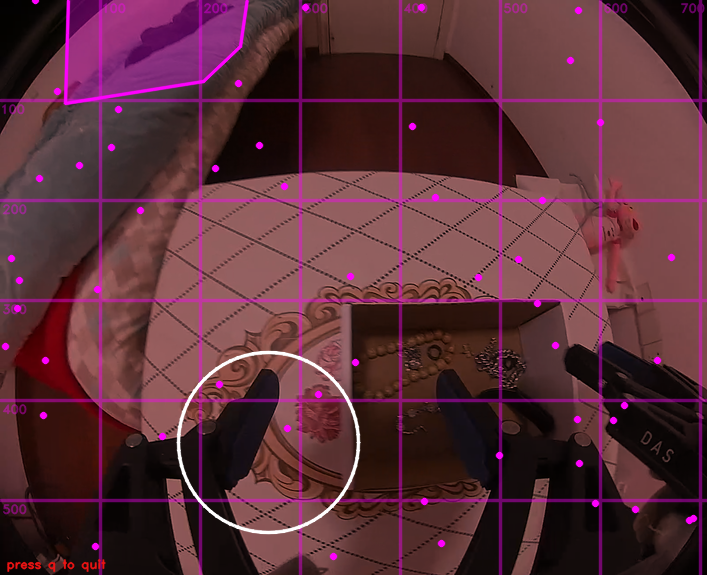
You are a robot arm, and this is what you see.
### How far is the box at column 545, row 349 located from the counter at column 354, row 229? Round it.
approx. 22 cm

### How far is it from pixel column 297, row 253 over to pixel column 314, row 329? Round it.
approx. 8 cm

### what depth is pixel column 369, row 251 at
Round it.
approx. 27 cm

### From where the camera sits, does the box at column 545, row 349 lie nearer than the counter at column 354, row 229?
yep

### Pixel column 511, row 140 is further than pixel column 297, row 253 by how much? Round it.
approx. 74 cm

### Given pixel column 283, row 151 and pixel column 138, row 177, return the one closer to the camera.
pixel column 138, row 177

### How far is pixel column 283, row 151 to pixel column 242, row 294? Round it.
approx. 91 cm

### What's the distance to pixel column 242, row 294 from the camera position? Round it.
approx. 25 cm

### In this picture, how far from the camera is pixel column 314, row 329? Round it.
approx. 24 cm

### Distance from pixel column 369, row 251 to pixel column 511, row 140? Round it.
approx. 129 cm

